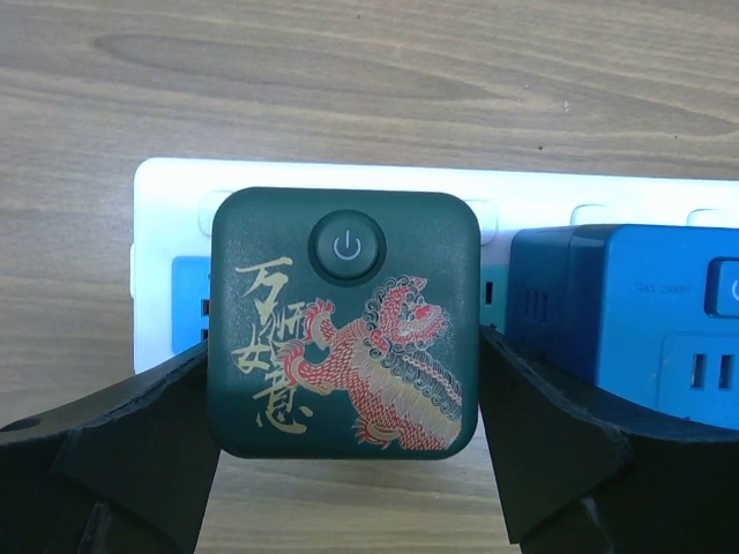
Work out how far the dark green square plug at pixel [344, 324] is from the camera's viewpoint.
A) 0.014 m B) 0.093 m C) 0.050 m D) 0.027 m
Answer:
B
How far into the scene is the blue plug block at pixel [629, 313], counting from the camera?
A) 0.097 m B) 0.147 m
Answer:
A
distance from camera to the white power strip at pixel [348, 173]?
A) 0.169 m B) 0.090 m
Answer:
A
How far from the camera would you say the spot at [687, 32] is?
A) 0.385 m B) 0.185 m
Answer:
B
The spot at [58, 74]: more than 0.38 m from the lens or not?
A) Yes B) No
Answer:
B
